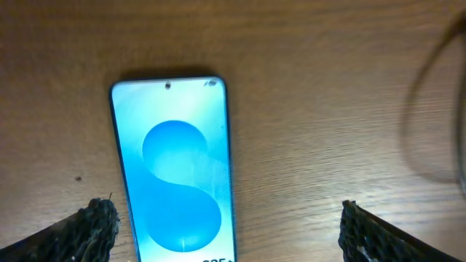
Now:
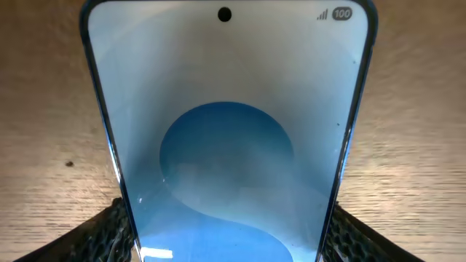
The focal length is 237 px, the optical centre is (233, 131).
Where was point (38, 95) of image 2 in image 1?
[60, 134]
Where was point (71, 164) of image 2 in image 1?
[80, 179]
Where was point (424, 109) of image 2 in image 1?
[296, 114]
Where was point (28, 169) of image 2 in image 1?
[49, 187]
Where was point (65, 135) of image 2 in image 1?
[76, 159]
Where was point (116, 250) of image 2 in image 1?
on the gripper
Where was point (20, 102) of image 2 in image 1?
[47, 140]
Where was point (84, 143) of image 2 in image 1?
[89, 162]
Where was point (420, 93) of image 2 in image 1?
[290, 105]
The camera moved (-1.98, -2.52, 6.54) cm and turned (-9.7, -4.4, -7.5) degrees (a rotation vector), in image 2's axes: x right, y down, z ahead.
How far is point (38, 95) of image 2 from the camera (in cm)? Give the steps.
Match in image 1: (60, 134)
Lens distortion: small
Without the rotation = (60, 134) rotated by (9.7, 4.4, 7.5) degrees = (87, 74)
Disparity in x = 87 - 38 = 49 px
Pixels from centre = 87 - 233 = -146 px
Depth = (focal length * move right - pixels from centre * move ahead) / disparity = (237 * (-1.98) - (-146) * 6.54) / 49 = (-469.26 - (-954.84)) / 49 = 485.58 / 49 = 9.9 cm
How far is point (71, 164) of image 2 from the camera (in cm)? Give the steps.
Match in image 1: (80, 179)
Lens distortion: small
Without the rotation = (80, 179) rotated by (9.7, 4.4, 7.5) degrees = (104, 119)
Disparity in y = 119 - 164 = -45 px
Pixels from centre = 119 - 131 = -12 px
Depth = (focal length * move down - pixels from centre * move ahead) / disparity = (237 * (-2.52) - (-12) * 6.54) / (-45) = (-597.24 - (-78.48)) / (-45) = -518.76 / (-45) = 11.5 cm
